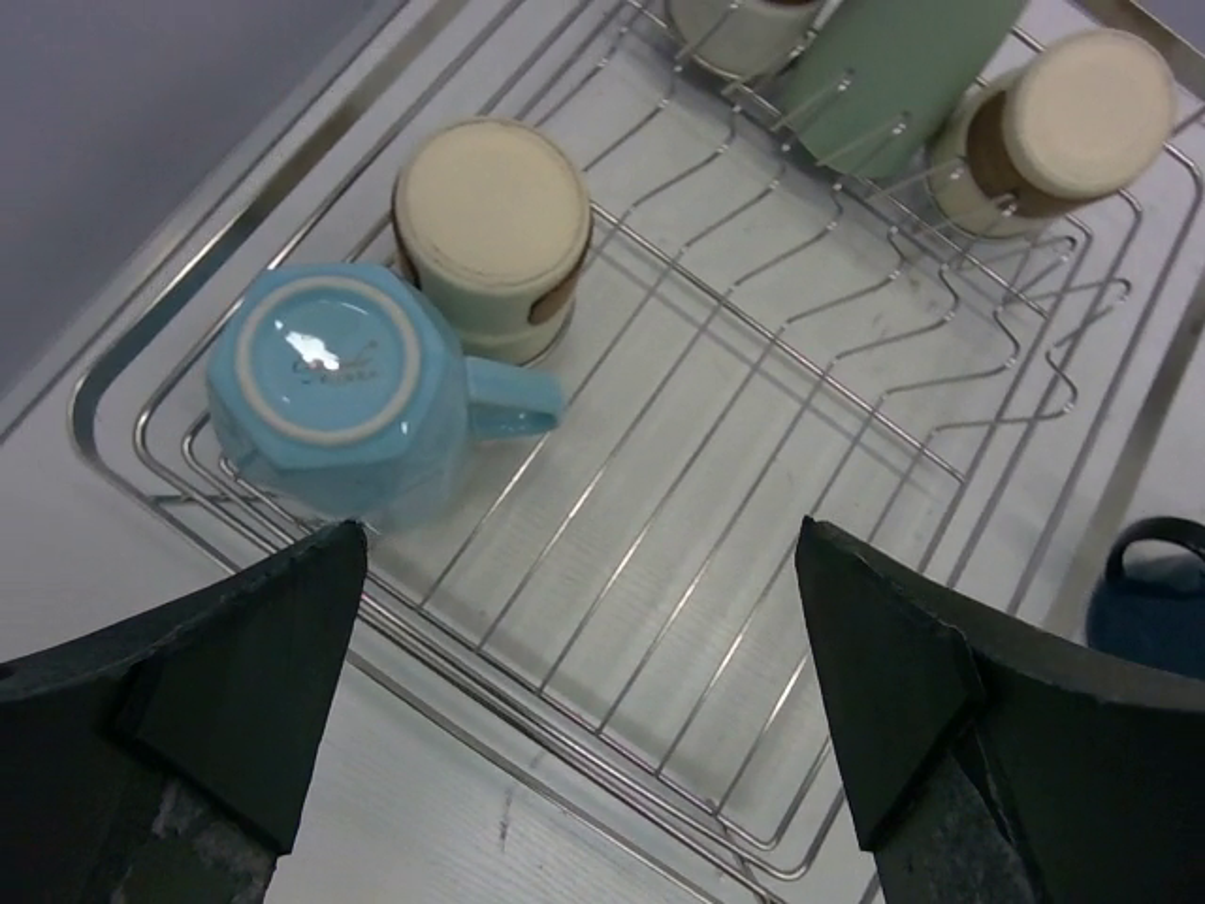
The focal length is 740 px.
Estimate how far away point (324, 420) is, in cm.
19.2
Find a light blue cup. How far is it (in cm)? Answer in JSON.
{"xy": [349, 403], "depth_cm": 19.5}
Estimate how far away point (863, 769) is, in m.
0.110
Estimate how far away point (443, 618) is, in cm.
31.9
